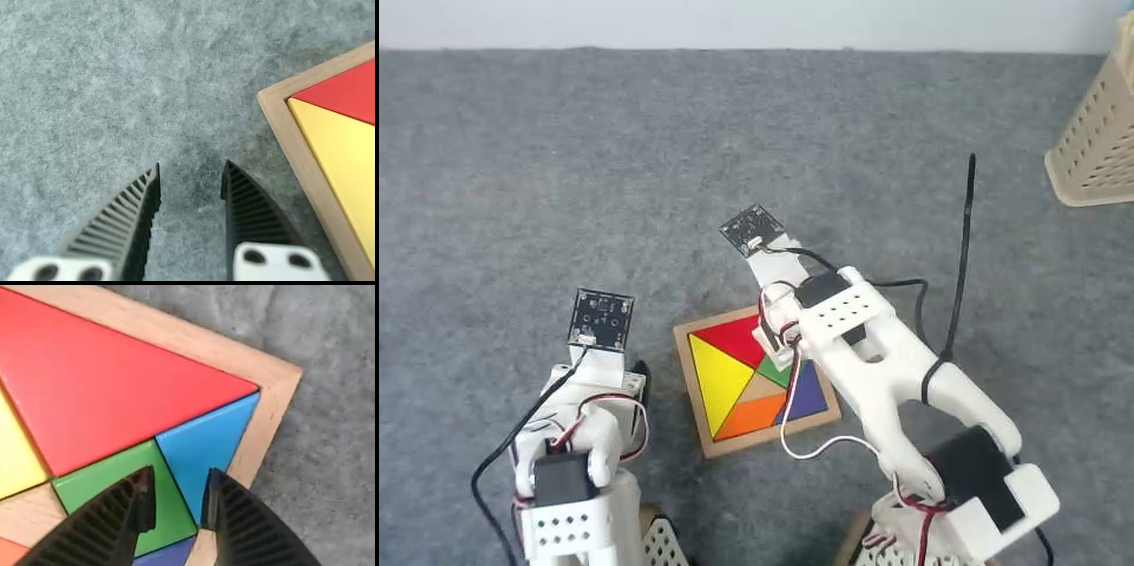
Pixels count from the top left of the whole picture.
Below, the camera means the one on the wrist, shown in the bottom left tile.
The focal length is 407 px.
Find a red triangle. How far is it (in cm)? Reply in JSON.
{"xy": [91, 380], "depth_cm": 13.0}
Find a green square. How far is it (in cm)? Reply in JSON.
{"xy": [93, 480], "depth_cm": 13.6}
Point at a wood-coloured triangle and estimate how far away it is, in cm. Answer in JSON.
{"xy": [15, 515], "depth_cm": 14.0}
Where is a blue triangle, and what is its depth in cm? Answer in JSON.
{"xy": [209, 438], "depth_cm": 13.5}
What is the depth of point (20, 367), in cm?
12.9
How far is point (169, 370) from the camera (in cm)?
12.9
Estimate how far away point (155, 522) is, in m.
0.122
